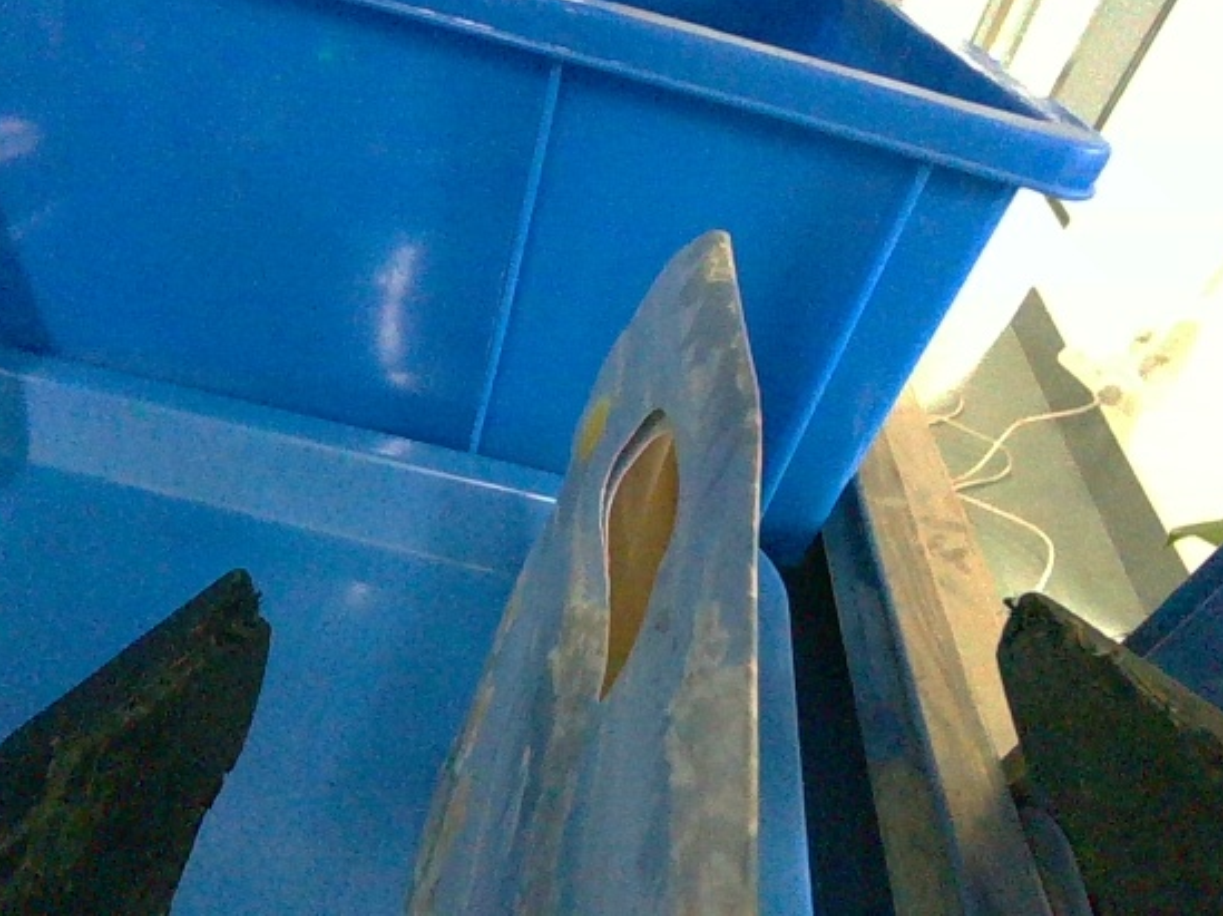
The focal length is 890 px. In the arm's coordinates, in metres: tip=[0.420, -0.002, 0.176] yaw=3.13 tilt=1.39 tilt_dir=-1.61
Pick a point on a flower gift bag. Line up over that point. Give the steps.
Flower gift bag: at (598, 787)
Spot straight below the gripper: (624, 608)
Offset right in the picture ~ -0.003 m
Offset up in the picture ~ -0.022 m
Picture right, in the arm's axes = (cos(yaw), sin(yaw)) = (cos(3.13), sin(3.13)) = (-1.000, 0.012)
Picture up, in the arm's axes = (-sin(yaw), cos(yaw)) = (-0.012, -1.000)
Move = offset right * picture right + offset up * picture up = -0.003 * (-1.000, 0.012) + (-0.022) * (-0.012, -1.000) = (0.003, 0.022) m
New position = tip + move = (0.420, -0.002) + (0.003, 0.022) = (0.423, 0.020) m
Distance to move = sqrt(0.003**2 + 0.022**2) = 0.022 m
Lined up before moving (within 0.02 m)? 0.022 >= 0.02, so no
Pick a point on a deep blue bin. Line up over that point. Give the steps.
Deep blue bin: at (208, 145)
Spot straight below the gripper: (624, 608)
Offset right in the picture ~ -0.105 m
Offset up in the picture ~ 0.177 m
Picture right, in the arm's axes = (cos(yaw), sin(yaw)) = (cos(3.13), sin(3.13)) = (-1.000, 0.012)
Picture up, in the arm's axes = (-sin(yaw), cos(yaw)) = (-0.012, -1.000)
Move = offset right * picture right + offset up * picture up = -0.105 * (-1.000, 0.012) + 0.177 * (-0.012, -1.000) = (0.103, -0.178) m
New position = tip + move = (0.420, -0.002) + (0.103, -0.178) = (0.523, -0.180) m
Distance to move = sqrt(0.103**2 + (-0.178)**2) = 0.206 m
Lined up before moving (within 0.02 m)? 0.206 >= 0.02, so no
